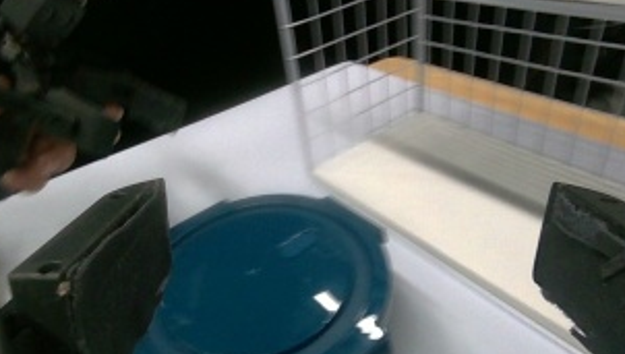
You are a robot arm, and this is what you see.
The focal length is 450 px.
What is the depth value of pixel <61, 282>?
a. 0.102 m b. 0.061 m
b. 0.061 m
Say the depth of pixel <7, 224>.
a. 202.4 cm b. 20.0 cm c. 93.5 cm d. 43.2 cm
d. 43.2 cm
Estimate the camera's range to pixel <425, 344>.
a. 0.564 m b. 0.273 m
b. 0.273 m
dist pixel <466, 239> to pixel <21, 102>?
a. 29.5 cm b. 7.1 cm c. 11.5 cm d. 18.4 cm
a. 29.5 cm
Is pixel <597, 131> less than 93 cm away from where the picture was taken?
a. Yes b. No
a. Yes
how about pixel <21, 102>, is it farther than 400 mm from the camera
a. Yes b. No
b. No
